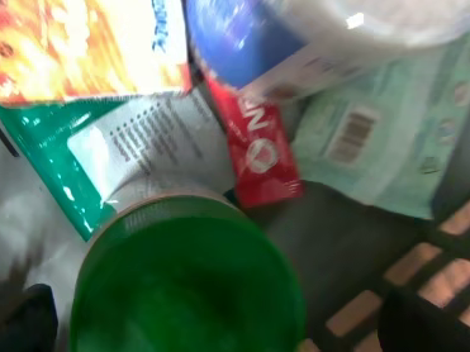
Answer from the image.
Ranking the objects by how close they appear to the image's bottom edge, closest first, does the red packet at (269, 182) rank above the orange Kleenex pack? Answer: Yes.
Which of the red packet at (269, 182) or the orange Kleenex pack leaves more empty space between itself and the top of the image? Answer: The red packet.
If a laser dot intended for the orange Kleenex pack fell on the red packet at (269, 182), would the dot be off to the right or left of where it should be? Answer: Right.
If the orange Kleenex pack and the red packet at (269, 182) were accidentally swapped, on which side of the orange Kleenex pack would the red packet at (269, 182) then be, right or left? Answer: Left.
